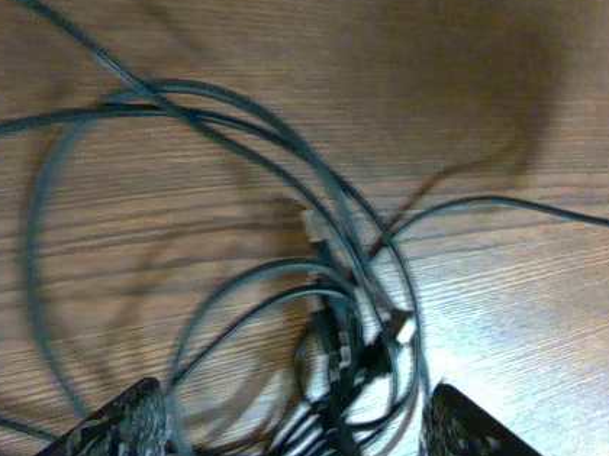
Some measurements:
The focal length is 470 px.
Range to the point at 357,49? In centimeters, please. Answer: 19.4 cm.
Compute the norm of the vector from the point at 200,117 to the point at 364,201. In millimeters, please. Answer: 77 mm.
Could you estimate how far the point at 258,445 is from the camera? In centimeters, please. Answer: 19.5 cm.
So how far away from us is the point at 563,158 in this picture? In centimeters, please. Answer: 25.8 cm.
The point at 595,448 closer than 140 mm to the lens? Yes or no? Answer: No.
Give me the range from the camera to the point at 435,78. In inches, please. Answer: 8.4 in.
